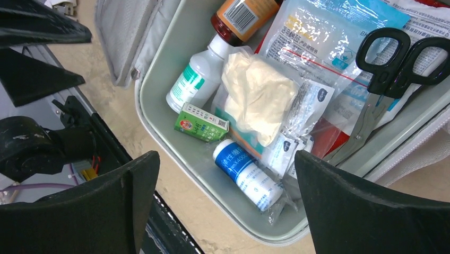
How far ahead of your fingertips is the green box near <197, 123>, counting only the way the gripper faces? Roughly 0.085 meters ahead of the tips.
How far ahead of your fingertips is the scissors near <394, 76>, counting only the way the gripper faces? Roughly 0.058 meters ahead of the tips.
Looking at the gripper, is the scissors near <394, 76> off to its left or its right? Right!
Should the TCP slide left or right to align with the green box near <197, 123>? Should be left.
